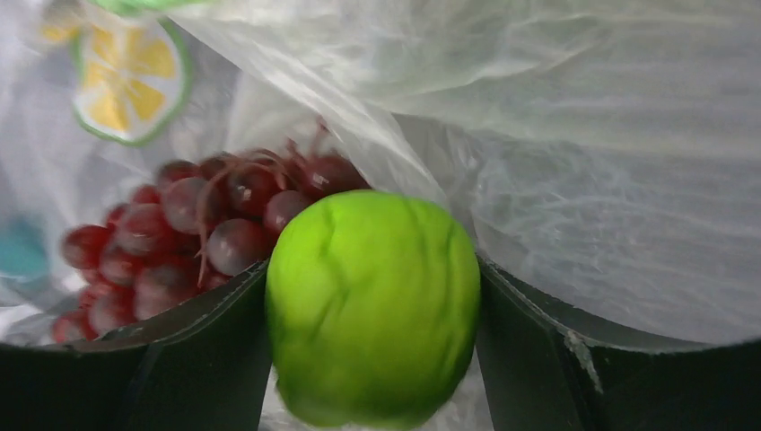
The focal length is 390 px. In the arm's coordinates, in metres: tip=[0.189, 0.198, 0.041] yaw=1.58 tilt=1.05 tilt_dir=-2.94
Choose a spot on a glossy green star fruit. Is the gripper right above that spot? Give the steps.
Glossy green star fruit: at (373, 278)
Going straight down, the gripper lands at: (375, 261)
Error right in the image ≈ 0.014 m
Error up in the image ≈ -0.006 m
Image right, in the arm's axes = (cos(yaw), sin(yaw)) = (cos(1.58), sin(1.58)) = (-0.009, 1.000)
Image up, in the arm's axes = (-sin(yaw), cos(yaw)) = (-1.000, -0.009)
Move = error right × image right + error up × image up = 0.014 × (-0.009, 1.000) + (-0.006) × (-1.000, -0.009) = (0.006, 0.014) m
Goal = tip + move = (0.189, 0.198) + (0.006, 0.014) = (0.195, 0.212) m
Length of the move = √(0.006² + 0.014²) = 0.015 m
Lined up (within 0.02 m)? 0.015 < 0.02, so yes
